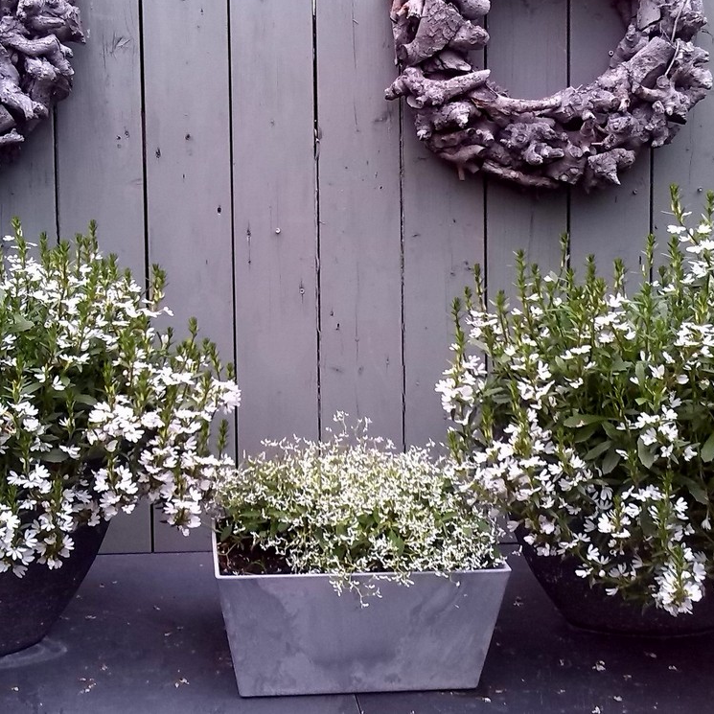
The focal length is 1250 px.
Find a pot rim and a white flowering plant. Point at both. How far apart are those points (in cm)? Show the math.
Pot rim: pixel (353, 575), depth ≈ 166.1 cm
White flowering plant: pixel (350, 512), depth ≈ 171.8 cm
Offset in the image plane ≈ 7.4 cm
Depth offset = 171.8 - 166.1 = 5.7 cm
Straight-line distance = sqrt(offset in the image plane^2 + depth offset^2) = sqrt(7.4^2 + 5.7^2) = 9.3 cm
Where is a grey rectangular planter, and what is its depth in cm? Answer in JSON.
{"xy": [357, 633], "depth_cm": 168.0}
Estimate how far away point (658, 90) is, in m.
2.107
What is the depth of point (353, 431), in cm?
220.5
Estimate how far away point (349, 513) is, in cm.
171.4
